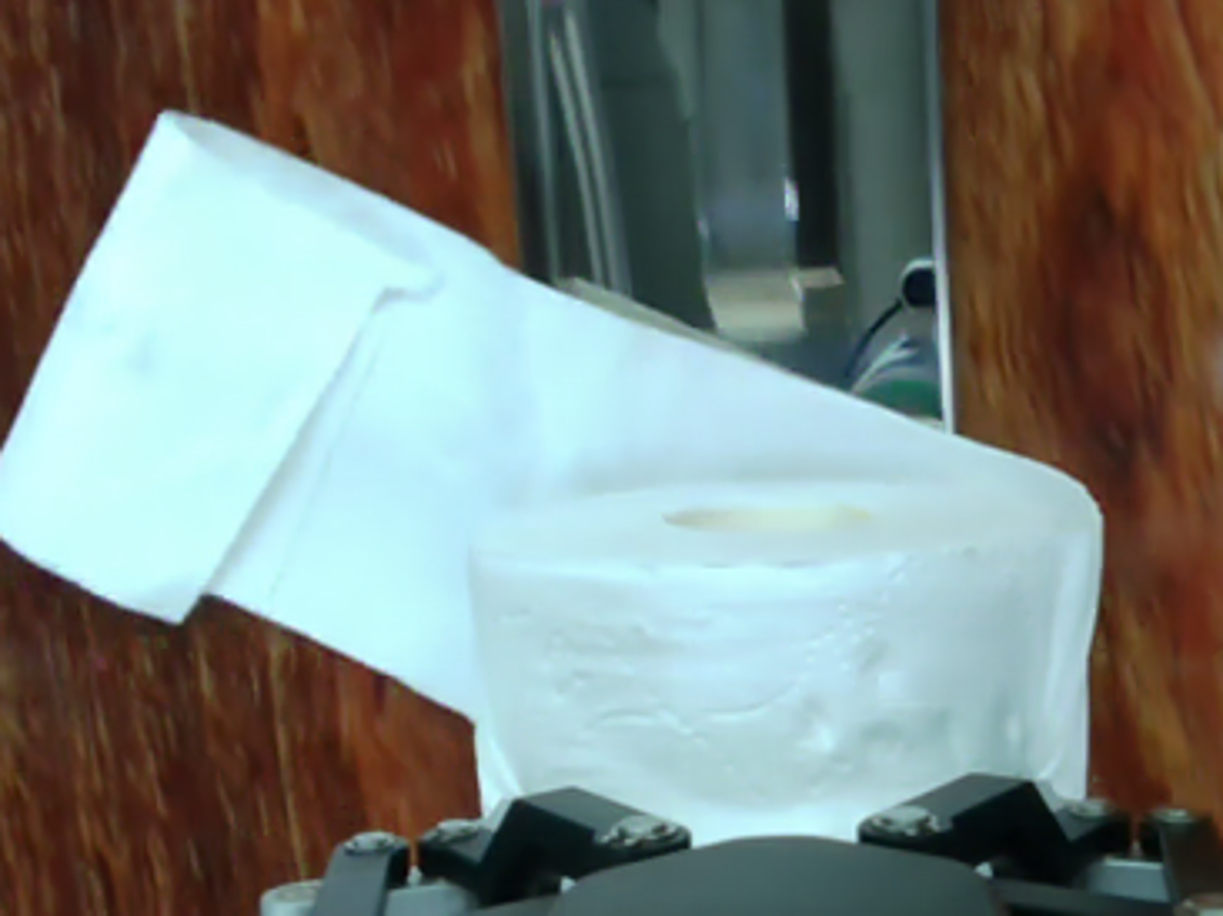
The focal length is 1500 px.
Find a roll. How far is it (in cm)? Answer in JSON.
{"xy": [776, 650], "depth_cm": 21.9}
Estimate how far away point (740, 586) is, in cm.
21.8
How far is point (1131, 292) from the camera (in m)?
0.369
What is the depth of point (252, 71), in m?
0.367
